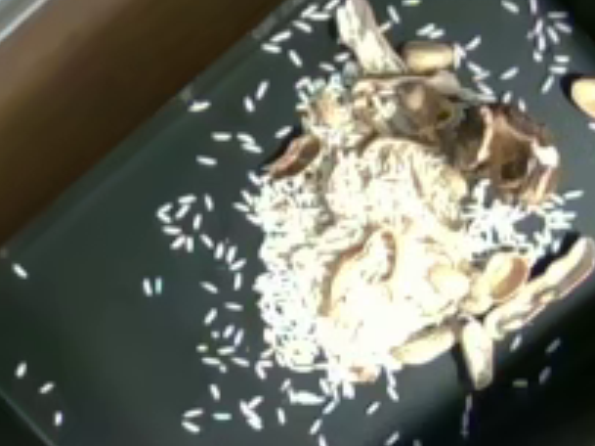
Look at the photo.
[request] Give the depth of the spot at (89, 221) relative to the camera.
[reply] about 13.8 inches
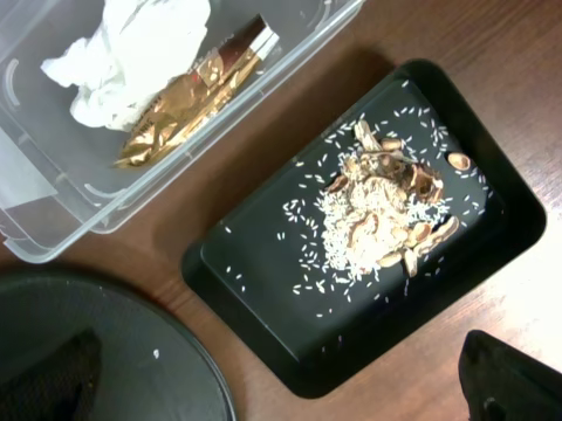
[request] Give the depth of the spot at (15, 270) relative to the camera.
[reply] about 15.0 inches
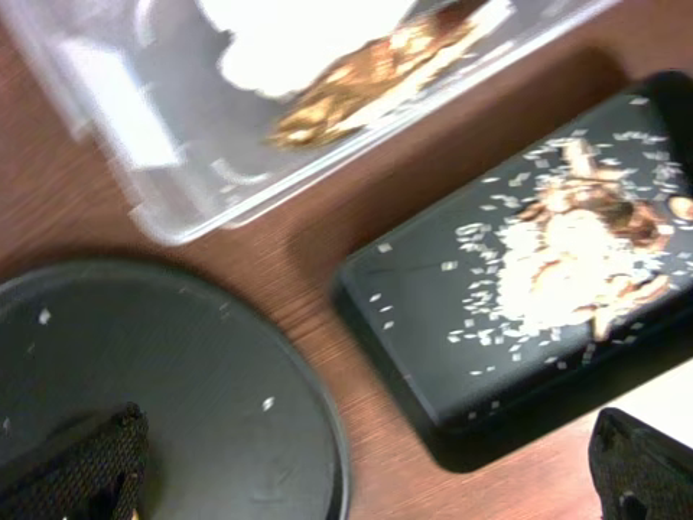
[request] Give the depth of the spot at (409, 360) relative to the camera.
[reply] about 14.6 inches
